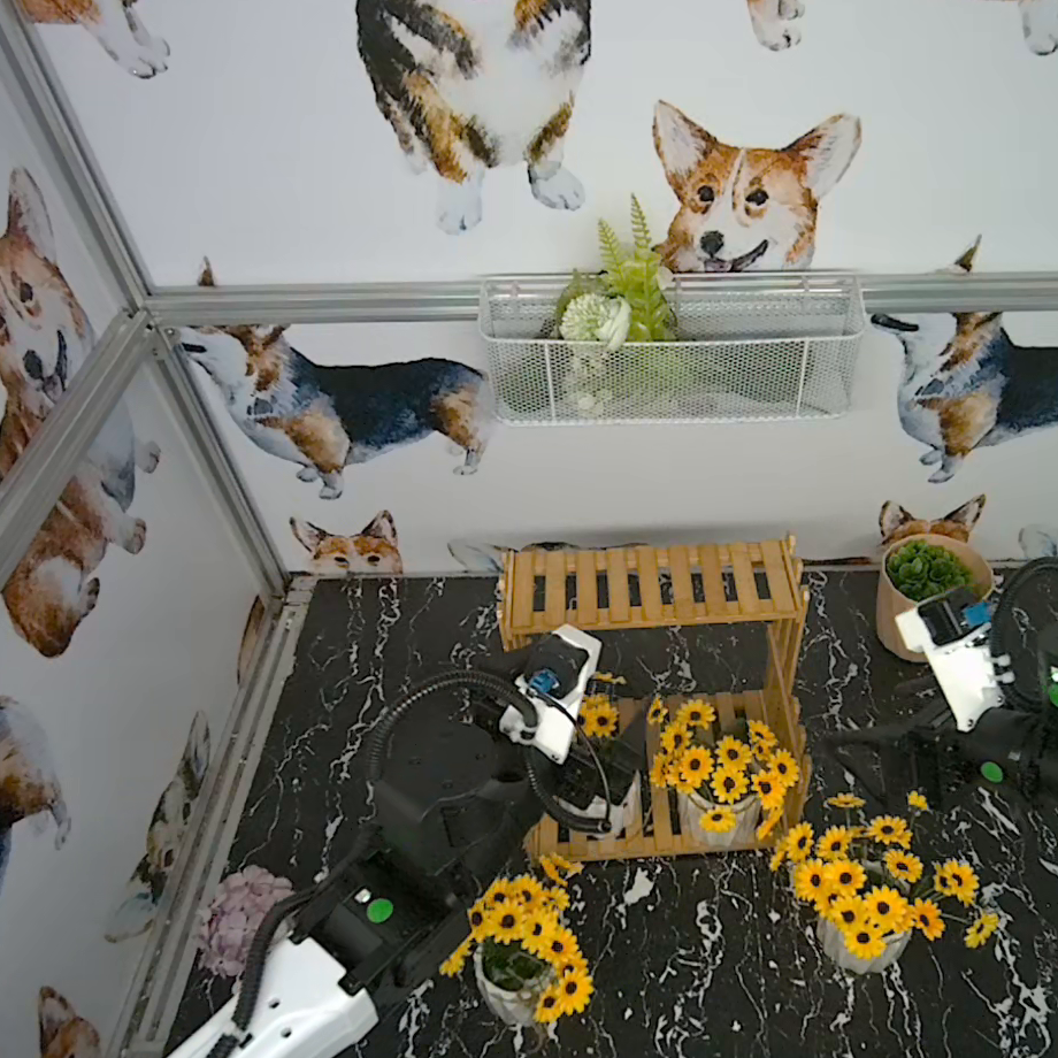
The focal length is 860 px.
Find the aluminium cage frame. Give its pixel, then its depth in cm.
(67, 432), 78.7 cm
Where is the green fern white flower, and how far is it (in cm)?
(628, 299), 83.5 cm
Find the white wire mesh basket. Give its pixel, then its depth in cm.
(773, 345), 86.0 cm
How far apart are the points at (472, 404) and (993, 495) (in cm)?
71.6
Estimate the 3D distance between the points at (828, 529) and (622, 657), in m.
0.361
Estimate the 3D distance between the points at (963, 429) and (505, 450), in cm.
59.7
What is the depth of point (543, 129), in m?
0.835
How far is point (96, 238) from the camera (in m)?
0.863
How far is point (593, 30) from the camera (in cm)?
77.8
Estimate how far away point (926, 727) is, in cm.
58.5
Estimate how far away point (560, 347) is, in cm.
86.1
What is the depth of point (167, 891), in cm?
98.9
